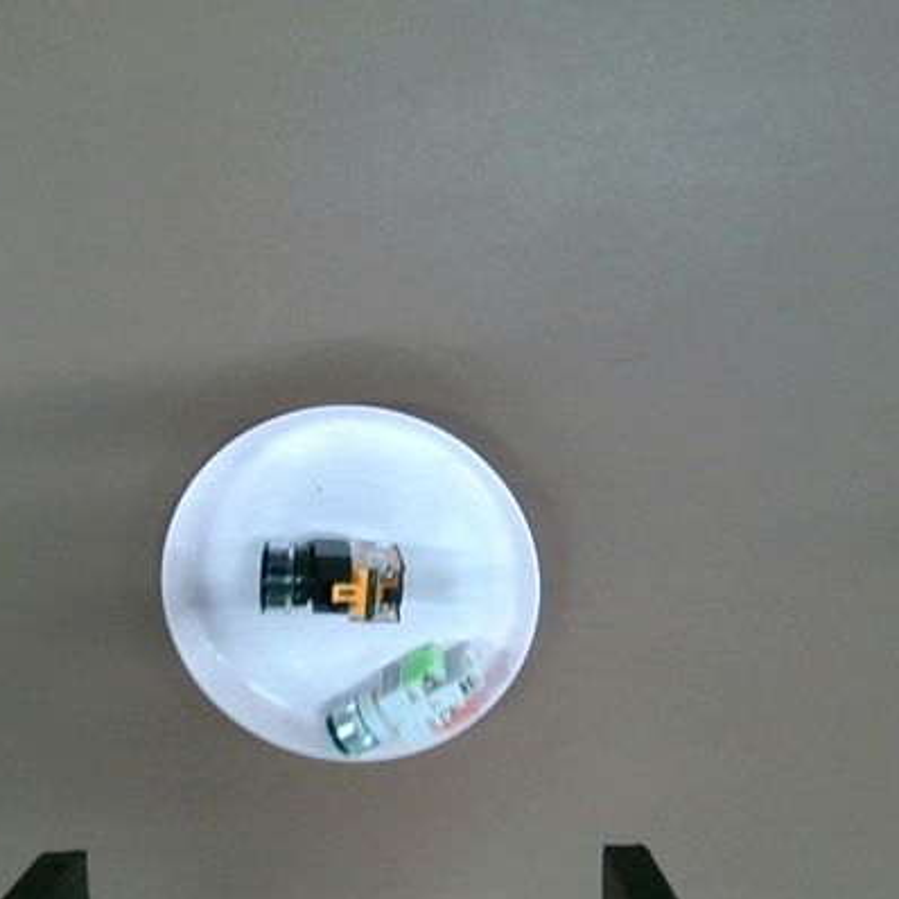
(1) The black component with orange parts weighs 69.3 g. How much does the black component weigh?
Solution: 69.3 g
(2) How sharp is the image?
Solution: Slightly soft and blurry
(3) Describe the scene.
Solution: A round white plate sits on a plain grey-brown surface, holding two small components that look like electrical push-button switches. One is black with orange parts, and the other is mostly white with green and some red. Two dark gripper tips show at the bottom edge of the photo.
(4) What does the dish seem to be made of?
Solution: It seems to be made of smooth, glossy plastic or ceramic.
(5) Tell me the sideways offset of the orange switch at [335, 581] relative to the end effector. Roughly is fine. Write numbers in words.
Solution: left: two centimetres
